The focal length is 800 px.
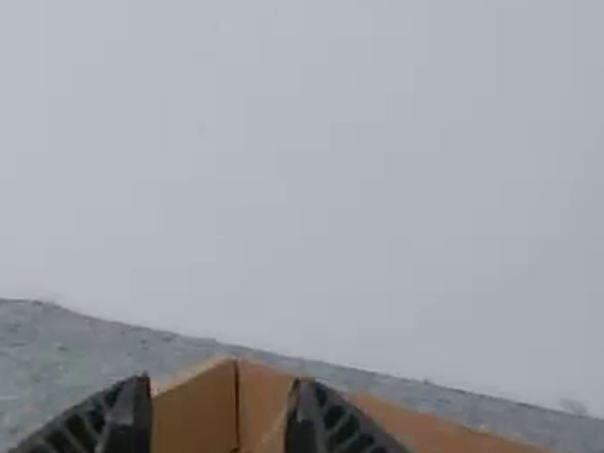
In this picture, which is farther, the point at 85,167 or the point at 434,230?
the point at 85,167

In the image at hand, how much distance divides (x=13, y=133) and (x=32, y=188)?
0.04 m

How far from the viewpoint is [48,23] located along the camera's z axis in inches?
19.00

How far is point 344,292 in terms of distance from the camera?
46.4 cm

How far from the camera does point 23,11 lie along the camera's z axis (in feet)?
1.59

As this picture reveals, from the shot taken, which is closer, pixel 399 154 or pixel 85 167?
pixel 399 154

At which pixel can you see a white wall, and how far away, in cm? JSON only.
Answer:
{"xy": [218, 75], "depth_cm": 45.8}

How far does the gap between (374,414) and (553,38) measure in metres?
0.21

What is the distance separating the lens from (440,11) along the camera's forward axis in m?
0.42

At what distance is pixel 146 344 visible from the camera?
463mm

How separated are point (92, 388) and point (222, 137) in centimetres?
16.3

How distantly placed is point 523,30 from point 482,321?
0.15 m

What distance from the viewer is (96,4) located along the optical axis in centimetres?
47.1

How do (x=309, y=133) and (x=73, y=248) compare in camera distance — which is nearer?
(x=309, y=133)

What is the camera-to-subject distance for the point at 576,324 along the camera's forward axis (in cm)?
43.0

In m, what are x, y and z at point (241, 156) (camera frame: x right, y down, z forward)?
(-0.035, -0.041, 0.465)

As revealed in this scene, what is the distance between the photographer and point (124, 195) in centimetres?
49.2

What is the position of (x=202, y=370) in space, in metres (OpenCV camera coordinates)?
(-0.040, 0.058, 0.320)
